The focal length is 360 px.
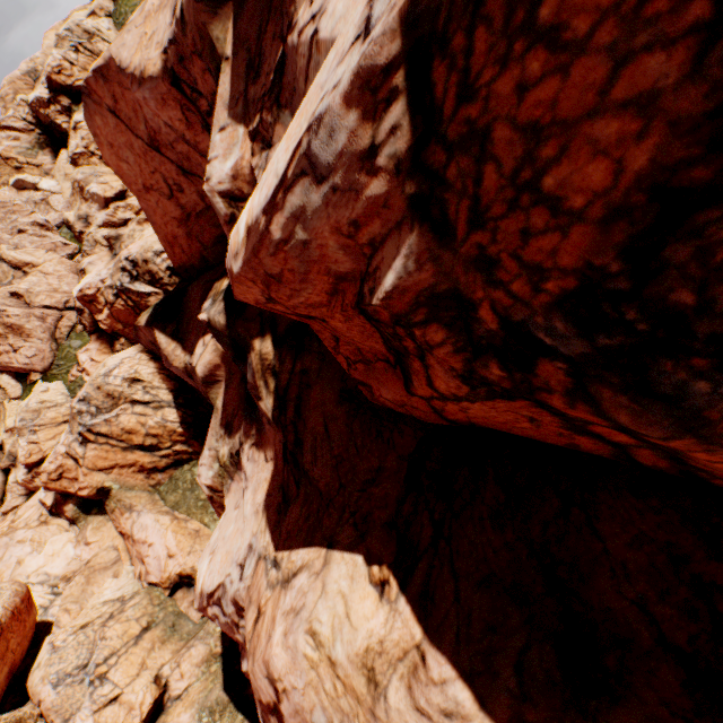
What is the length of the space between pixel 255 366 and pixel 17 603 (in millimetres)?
19875

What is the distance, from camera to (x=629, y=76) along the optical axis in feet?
8.57

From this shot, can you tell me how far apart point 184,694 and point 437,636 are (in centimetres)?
2154

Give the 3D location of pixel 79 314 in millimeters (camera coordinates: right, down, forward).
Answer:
(-26729, -4446, 34281)

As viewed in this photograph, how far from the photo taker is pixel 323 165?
18.4 feet

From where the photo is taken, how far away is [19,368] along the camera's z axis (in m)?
33.5

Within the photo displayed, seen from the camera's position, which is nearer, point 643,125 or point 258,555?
point 643,125

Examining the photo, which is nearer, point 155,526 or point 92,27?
point 155,526

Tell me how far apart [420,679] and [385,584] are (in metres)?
1.80

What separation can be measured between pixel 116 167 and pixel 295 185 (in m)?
24.3

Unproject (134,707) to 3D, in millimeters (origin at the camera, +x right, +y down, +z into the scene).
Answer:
(-11689, 17869, 18656)

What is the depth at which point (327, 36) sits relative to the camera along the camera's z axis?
7.00 meters

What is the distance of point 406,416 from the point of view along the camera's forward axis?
32.5ft

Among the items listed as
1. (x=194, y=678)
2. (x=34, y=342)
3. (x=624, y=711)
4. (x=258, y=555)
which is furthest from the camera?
(x=34, y=342)

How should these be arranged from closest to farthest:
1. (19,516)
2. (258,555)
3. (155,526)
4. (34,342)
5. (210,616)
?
(258,555) → (210,616) → (155,526) → (19,516) → (34,342)

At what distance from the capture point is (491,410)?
21.9 ft

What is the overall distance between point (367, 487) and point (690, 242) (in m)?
8.67

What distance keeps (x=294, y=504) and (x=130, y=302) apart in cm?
2709

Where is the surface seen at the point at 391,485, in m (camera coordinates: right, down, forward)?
(0.78, 3.23, 9.44)

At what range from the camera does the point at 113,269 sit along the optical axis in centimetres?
3138

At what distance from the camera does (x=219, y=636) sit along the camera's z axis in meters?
21.2

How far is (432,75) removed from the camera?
4.24 meters
